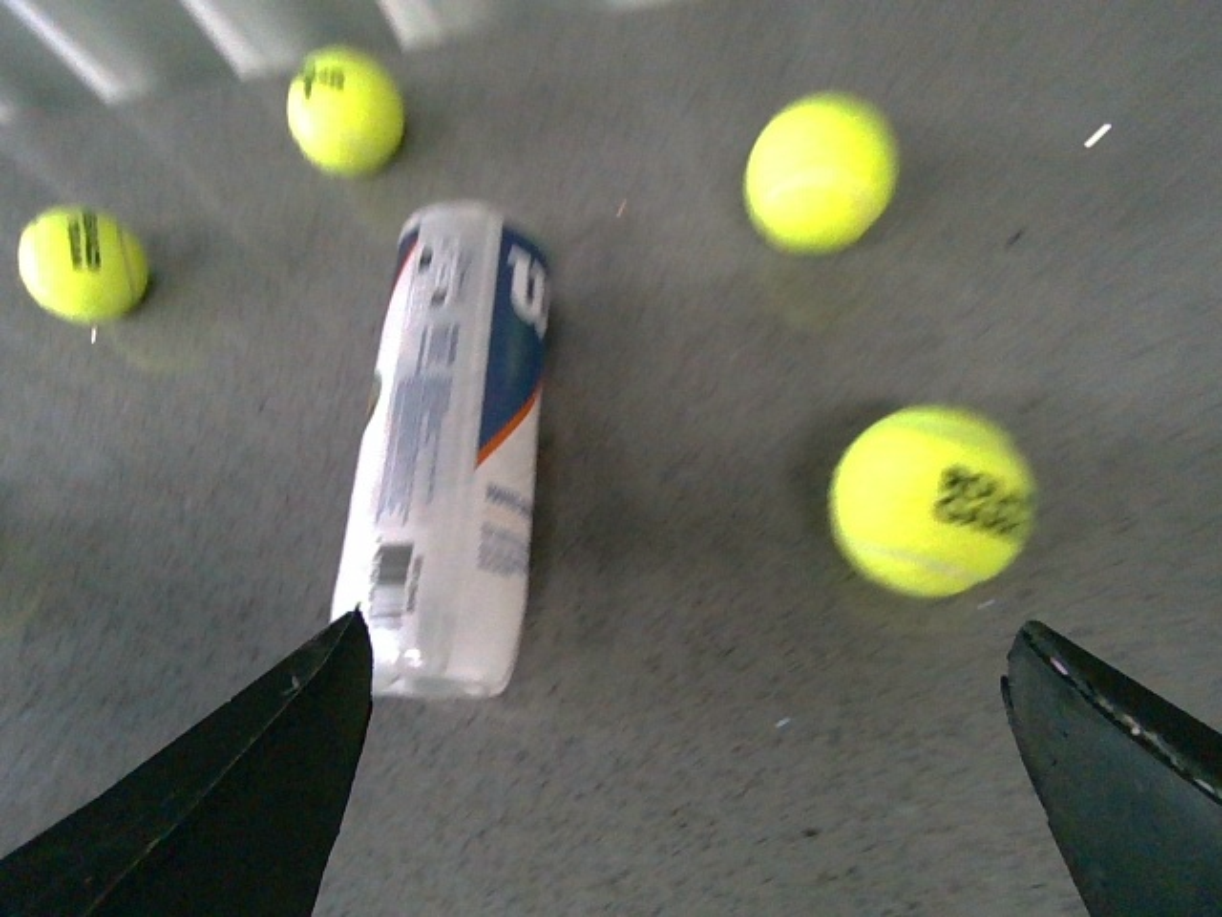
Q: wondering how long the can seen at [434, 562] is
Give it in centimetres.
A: I'd say 20.9 cm.
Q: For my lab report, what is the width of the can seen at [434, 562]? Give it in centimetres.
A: About 6.9 cm.
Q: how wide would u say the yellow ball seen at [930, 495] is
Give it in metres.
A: About 0.065 m.
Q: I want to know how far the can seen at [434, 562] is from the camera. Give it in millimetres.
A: I'd estimate 277 mm.
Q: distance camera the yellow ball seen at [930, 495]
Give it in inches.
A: It's roughly 9.5 in from the lens.
